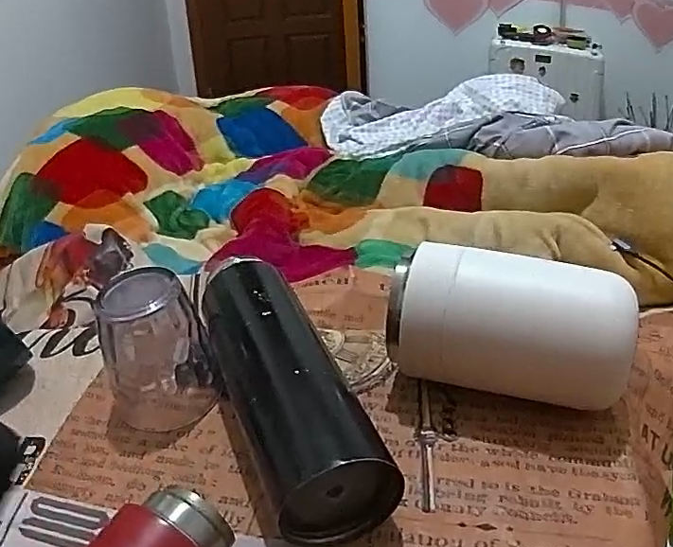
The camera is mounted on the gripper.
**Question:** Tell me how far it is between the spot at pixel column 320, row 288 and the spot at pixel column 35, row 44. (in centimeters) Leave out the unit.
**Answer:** 185.3

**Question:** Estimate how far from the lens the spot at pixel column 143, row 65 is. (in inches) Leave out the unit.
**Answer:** 102.1

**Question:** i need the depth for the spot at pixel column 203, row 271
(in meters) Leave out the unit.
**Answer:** 0.667

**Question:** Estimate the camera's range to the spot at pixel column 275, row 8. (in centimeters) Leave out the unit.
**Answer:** 268.5

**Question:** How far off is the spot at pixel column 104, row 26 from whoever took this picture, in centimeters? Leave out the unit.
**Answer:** 224.5

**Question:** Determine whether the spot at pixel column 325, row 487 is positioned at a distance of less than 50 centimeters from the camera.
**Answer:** Yep.

